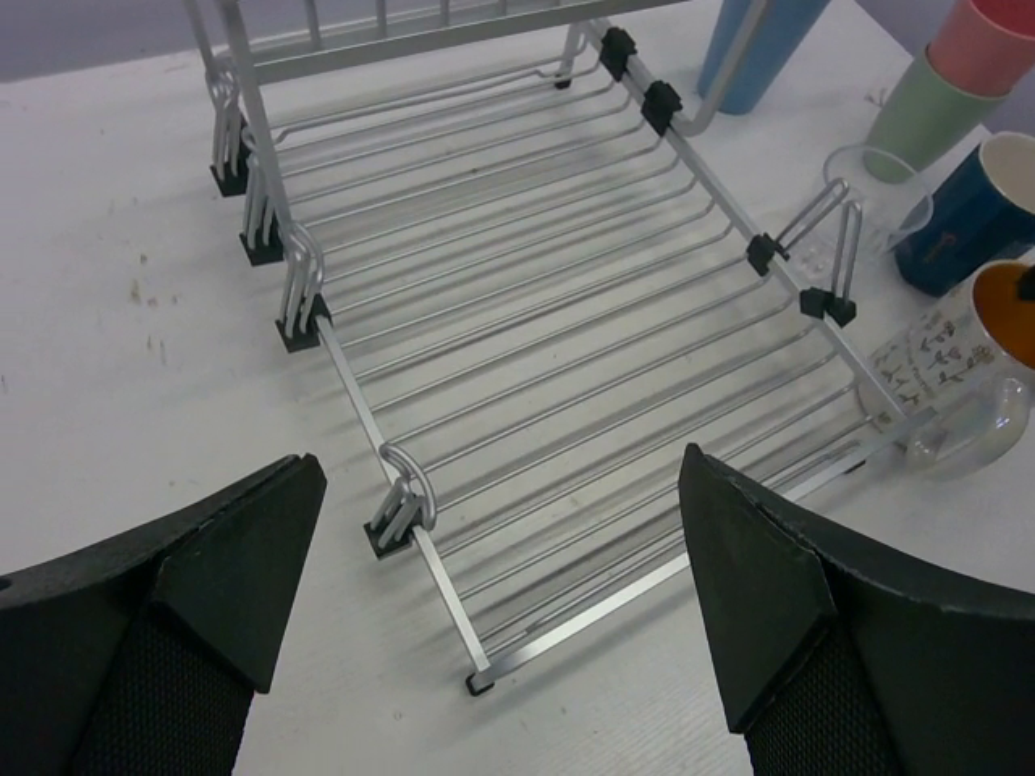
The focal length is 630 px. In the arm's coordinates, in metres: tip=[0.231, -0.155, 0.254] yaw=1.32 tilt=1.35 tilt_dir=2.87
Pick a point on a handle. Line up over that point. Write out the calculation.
Handle: pixel (982, 424)
Spot straight below the gripper: (458, 623)
Error right in the image ≈ 0.303 m
Error up in the image ≈ 0.114 m
Image right, in the arm's axes = (cos(yaw), sin(yaw)) = (cos(1.32), sin(1.32)) = (0.248, 0.969)
Image up, in the arm's axes = (-sin(yaw), cos(yaw)) = (-0.969, 0.248)
Move = error right · image right + error up · image up = 0.303 · (0.248, 0.969) + 0.114 · (-0.969, 0.248) = (-0.035, 0.322) m
Target = tip + move = (0.231, -0.155) + (-0.035, 0.322) = (0.196, 0.167) m
Distance to move = √((-0.035)² + 0.322²) = 0.324 m
Lined up before moving (within 0.02 m)? 0.324 ≥ 0.02, so no
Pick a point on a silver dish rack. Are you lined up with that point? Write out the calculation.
Silver dish rack: pixel (526, 283)
Spot straight below the gripper: (458, 623)
Error right in the image ≈ 0.041 m
Error up in the image ≈ 0.256 m
Image right, in the arm's axes = (cos(yaw), sin(yaw)) = (cos(1.32), sin(1.32)) = (0.248, 0.969)
Image up, in the arm's axes = (-sin(yaw), cos(yaw)) = (-0.969, 0.248)
Move = error right · image right + error up · image up = 0.041 · (0.248, 0.969) + 0.256 · (-0.969, 0.248) = (-0.238, 0.103) m
Target = tip + move = (0.231, -0.155) + (-0.238, 0.103) = (-0.007, -0.052) m
Distance to move = √((-0.238)² + 0.103²) = 0.259 m
Lined up (within 0.02 m)? 0.259 ≥ 0.02, so no
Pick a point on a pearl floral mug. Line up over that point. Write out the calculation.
Pearl floral mug: pixel (961, 362)
Spot straight below the gripper: (458, 623)
Error right in the image ≈ 0.293 m
Error up in the image ≈ 0.148 m
Image right, in the arm's axes = (cos(yaw), sin(yaw)) = (cos(1.32), sin(1.32)) = (0.248, 0.969)
Image up, in the arm's axes = (-sin(yaw), cos(yaw)) = (-0.969, 0.248)
Move = error right · image right + error up · image up = 0.293 · (0.248, 0.969) + 0.148 · (-0.969, 0.248) = (-0.071, 0.321) m
Target = tip + move = (0.231, -0.155) + (-0.071, 0.321) = (0.160, 0.166) m
Distance to move = √((-0.071)² + 0.321²) = 0.329 m
Lined up before moving (within 0.02 m)? 0.329 ≥ 0.02, so no
